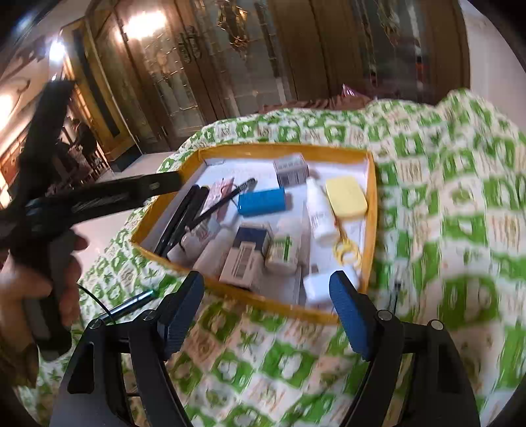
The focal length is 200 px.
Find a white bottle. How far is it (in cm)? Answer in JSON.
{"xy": [325, 233], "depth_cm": 20.5}
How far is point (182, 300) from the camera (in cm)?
8.5
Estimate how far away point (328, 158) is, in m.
0.286
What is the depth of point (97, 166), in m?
2.462
